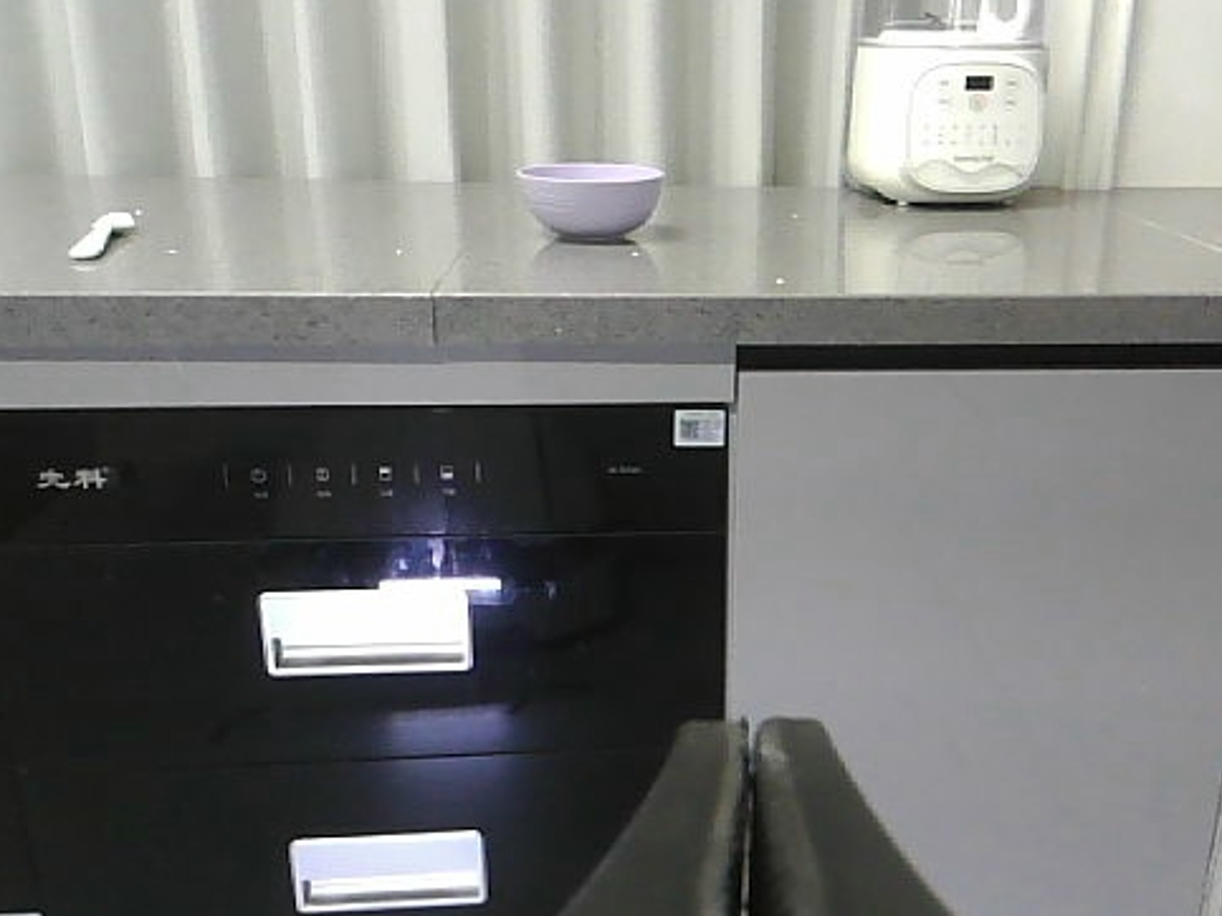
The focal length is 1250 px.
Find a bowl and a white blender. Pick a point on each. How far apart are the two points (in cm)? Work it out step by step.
Bowl: at (580, 198), depth ≈ 110.1 cm
White blender: at (950, 64), depth ≈ 131.5 cm
Difference in the image plane ≈ 40.3 cm
Depth difference = 131.5 - 110.1 = 21.4 cm
Straight-line distance = sqrt(difference in the image plane^2 + depth difference^2) = sqrt(40.3^2 + 21.4^2) = 45.6 cm
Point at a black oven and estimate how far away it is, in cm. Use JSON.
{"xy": [320, 689], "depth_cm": 104.9}
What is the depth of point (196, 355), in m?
0.929
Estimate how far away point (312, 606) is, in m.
1.020
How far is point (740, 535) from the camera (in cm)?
103.0
